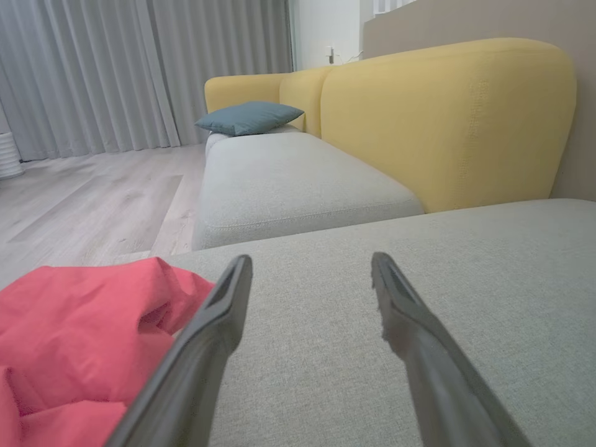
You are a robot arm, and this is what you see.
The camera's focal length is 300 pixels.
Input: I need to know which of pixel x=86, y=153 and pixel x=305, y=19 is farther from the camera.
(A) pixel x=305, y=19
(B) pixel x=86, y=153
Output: (B)
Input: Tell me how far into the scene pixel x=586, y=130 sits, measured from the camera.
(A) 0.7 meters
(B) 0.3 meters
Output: (A)
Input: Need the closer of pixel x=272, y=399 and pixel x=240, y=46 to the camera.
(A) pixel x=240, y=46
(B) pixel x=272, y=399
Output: (B)
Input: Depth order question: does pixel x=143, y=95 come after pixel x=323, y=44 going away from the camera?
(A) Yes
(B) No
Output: (A)
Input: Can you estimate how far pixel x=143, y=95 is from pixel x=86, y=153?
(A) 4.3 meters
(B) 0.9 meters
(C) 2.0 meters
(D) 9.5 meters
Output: (B)
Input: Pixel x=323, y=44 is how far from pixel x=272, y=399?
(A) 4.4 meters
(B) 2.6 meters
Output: (B)
